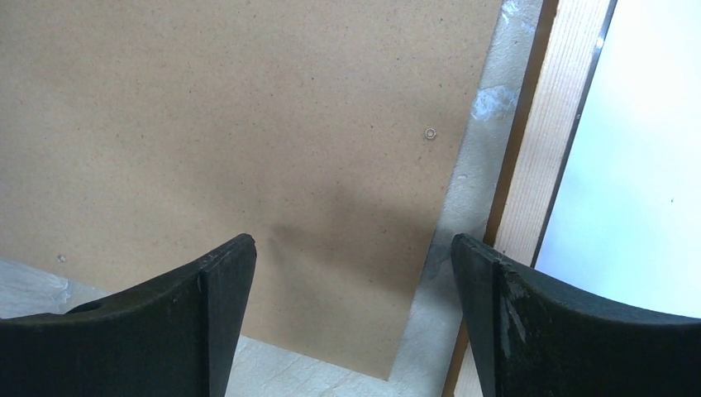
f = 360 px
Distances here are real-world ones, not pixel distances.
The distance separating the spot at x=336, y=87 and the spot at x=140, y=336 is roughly 112 millimeters.
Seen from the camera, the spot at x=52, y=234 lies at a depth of 196 millimeters.
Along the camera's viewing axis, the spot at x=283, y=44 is 147 millimeters out.
